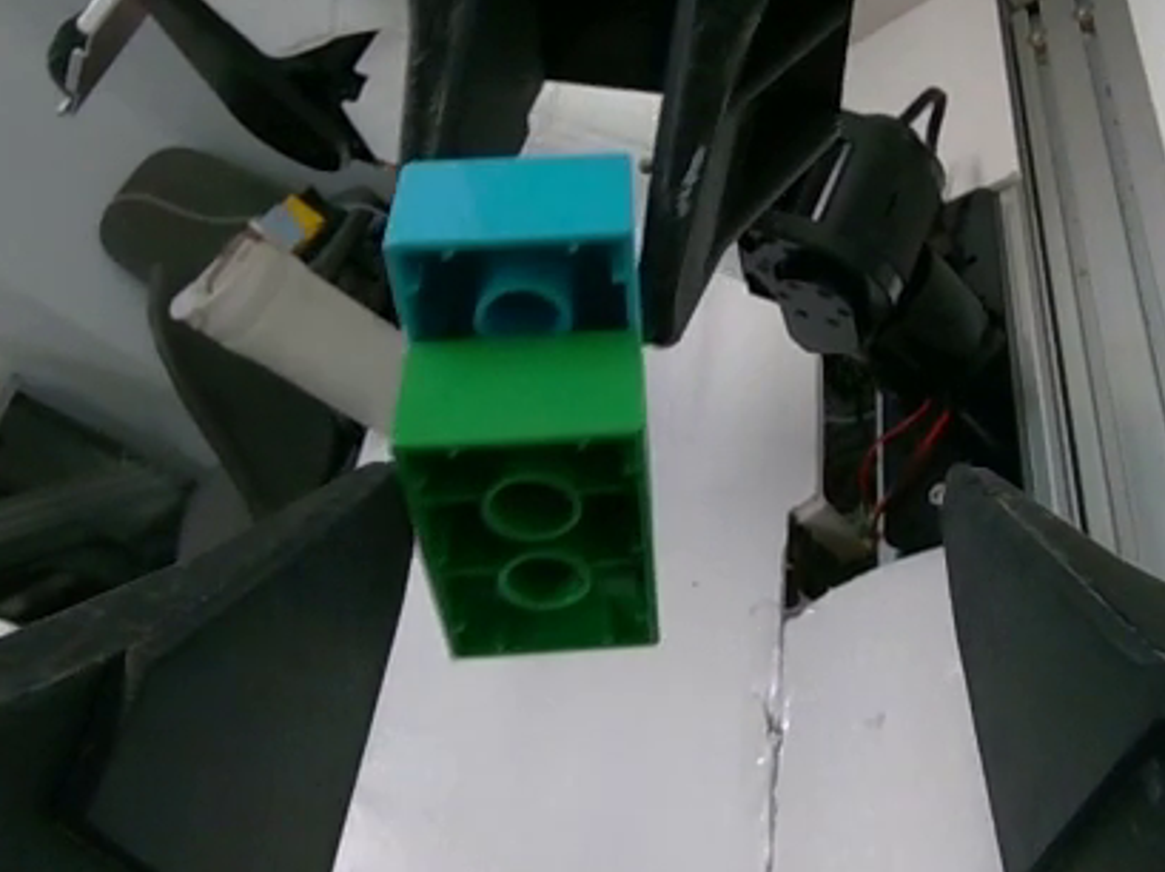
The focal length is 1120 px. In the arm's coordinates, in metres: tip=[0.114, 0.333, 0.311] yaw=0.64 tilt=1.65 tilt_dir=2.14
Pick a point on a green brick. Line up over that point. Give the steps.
Green brick: pixel (531, 511)
Spot straight below the gripper: (673, 489)
Offset right in the image ≈ -0.016 m
Offset up in the image ≈ -0.002 m
Image right, in the arm's axes = (cos(yaw), sin(yaw)) = (cos(0.64), sin(0.64)) = (0.802, 0.597)
Image up, in the arm's axes = (-sin(yaw), cos(yaw)) = (-0.597, 0.802)
Move = offset right · image right + offset up · image up = -0.016 · (0.802, 0.597) + (-0.002) · (-0.597, 0.802) = (-0.012, -0.011) m
Target = tip + move = (0.114, 0.333) + (-0.012, -0.011) = (0.102, 0.322) m
Distance to move = √((-0.012)² + (-0.011)²) = 0.016 m
Lined up before moving (within 0.02 m)? 0.016 < 0.02, so yes
